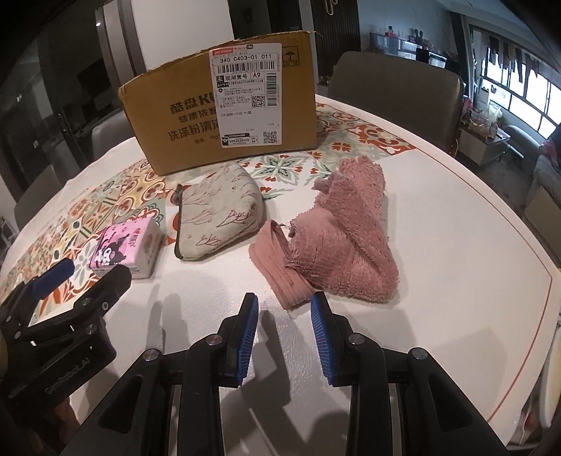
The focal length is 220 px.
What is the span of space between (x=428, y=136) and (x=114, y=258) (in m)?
0.487

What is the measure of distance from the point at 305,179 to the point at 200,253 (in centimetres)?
12.8

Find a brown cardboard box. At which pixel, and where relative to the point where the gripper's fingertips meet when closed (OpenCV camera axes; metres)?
[224,112], offset (-0.067, -0.182, 0.077)

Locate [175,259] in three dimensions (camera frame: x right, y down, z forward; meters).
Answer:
(-0.094, 0.015, 0.171)

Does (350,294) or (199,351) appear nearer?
(199,351)

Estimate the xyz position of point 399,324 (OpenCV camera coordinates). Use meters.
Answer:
(0.074, 0.053, 0.116)

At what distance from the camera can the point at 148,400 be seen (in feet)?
0.138

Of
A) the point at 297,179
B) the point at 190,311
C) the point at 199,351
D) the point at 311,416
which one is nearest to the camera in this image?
the point at 199,351

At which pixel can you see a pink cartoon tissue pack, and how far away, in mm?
(126, 246), 150 mm

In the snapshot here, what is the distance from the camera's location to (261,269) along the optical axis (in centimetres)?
12.9

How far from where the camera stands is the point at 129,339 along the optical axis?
12.6cm

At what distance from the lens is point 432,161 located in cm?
22.5

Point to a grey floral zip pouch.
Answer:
[221, 214]

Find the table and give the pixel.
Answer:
(473, 263)

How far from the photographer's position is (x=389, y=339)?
11.1 centimetres

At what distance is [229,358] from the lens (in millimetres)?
68

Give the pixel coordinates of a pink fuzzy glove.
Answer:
[347, 239]

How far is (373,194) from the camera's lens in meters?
0.140

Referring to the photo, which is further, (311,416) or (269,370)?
(269,370)

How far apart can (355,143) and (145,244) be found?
0.273 m

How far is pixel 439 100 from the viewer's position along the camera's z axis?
0.826ft

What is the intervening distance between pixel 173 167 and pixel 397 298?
0.299 metres
